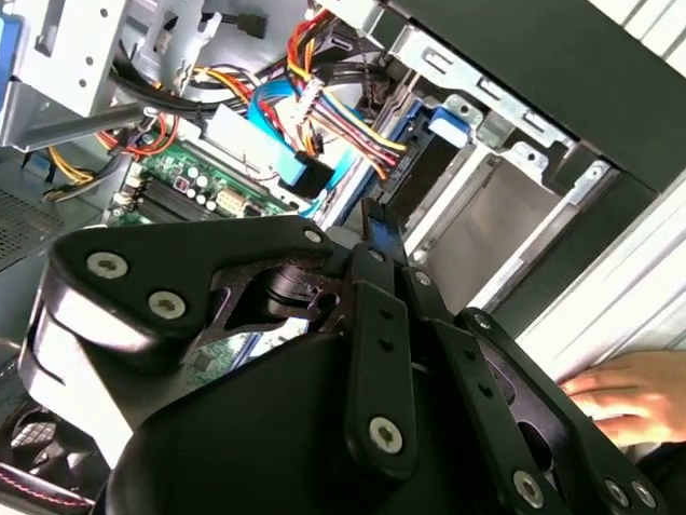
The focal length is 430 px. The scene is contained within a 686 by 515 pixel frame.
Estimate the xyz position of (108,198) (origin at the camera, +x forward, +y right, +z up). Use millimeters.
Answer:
(368, -205, 52)

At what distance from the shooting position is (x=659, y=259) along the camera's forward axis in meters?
0.366

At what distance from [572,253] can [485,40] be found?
95 millimetres

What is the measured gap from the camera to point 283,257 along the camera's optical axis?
0.104 meters

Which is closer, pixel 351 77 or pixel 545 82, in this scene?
pixel 545 82

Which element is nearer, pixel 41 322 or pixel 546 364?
pixel 41 322

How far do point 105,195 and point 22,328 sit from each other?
12.7cm

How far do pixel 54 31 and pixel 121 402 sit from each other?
176 millimetres

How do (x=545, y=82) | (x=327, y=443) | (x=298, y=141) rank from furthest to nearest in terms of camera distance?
(x=298, y=141) → (x=545, y=82) → (x=327, y=443)

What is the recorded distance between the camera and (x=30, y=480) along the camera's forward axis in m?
0.301

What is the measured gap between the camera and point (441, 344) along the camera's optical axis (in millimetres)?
96

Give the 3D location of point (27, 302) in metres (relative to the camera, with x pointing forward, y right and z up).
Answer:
(0.326, -0.245, -0.035)

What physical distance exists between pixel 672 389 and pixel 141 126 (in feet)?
1.582

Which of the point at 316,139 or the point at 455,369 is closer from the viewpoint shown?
the point at 455,369

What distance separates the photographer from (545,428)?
0.099 metres

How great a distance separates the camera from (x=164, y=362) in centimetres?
7.0

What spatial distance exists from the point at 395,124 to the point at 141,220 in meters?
0.264

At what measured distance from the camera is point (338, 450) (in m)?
0.063

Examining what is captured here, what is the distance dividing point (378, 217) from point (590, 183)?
0.311 feet

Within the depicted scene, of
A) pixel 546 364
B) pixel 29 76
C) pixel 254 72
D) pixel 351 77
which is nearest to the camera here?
pixel 29 76

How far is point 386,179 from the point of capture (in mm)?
188

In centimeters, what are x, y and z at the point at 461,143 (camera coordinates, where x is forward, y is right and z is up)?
(17.9, 4.9, 4.8)

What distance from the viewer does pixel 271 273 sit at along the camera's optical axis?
0.109m
